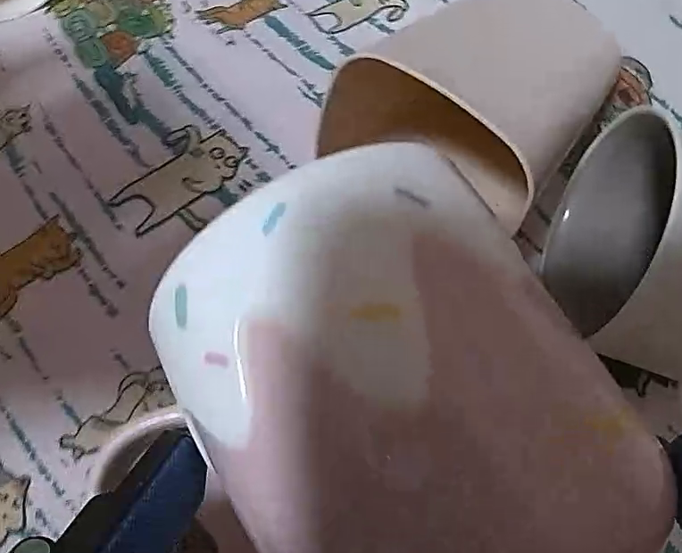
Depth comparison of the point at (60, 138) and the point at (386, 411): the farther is the point at (60, 138).
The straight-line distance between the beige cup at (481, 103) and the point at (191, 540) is 138 mm.
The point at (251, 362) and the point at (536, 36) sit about 142 mm from each other.
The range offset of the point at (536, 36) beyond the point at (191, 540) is 28 mm.
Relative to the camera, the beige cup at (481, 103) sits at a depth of 132 mm.
